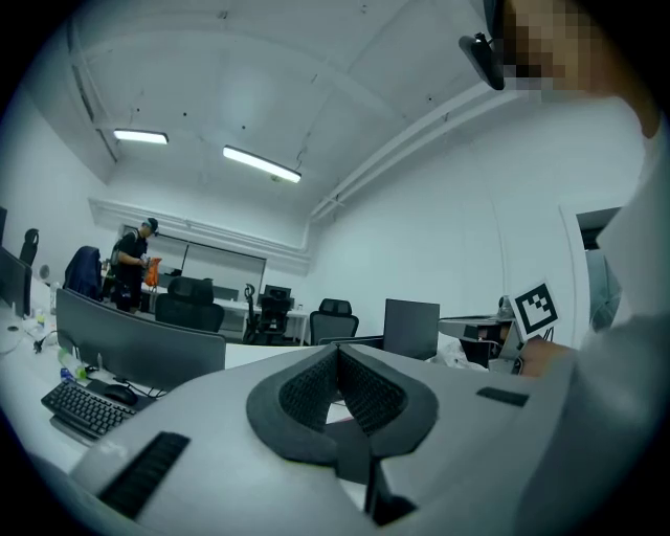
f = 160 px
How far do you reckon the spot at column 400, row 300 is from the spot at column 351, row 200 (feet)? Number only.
8.5
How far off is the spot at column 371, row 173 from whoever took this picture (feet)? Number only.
6.3
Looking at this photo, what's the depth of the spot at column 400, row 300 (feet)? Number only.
2.4
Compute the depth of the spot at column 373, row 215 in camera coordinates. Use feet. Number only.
7.3
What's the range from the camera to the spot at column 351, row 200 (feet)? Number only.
9.4
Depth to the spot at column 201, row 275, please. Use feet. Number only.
9.0
